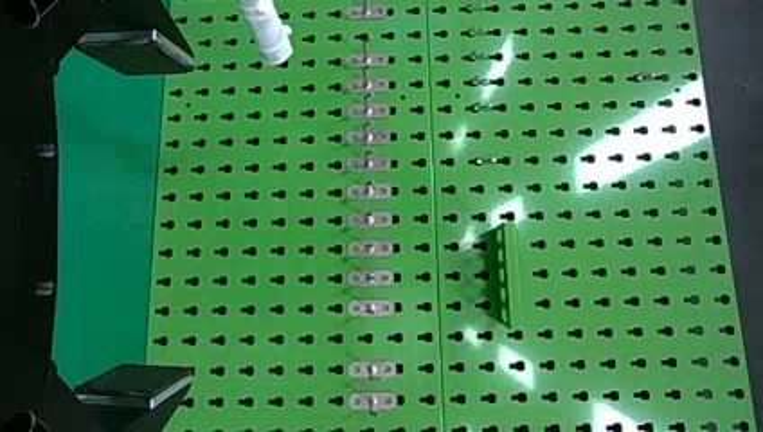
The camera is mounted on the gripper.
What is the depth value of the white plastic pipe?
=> About 440mm
